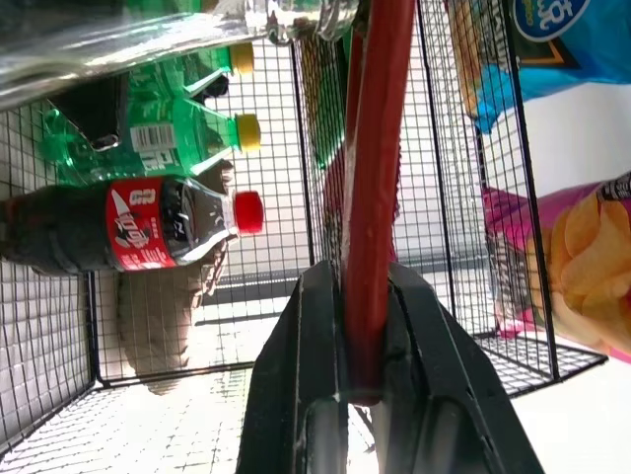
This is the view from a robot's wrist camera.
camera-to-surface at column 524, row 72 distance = 256 millimetres
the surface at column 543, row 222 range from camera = 257 millimetres
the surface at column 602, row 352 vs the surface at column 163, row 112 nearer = The surface at column 602, row 352
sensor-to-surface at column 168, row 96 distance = 288 millimetres
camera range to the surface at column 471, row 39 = 297 millimetres
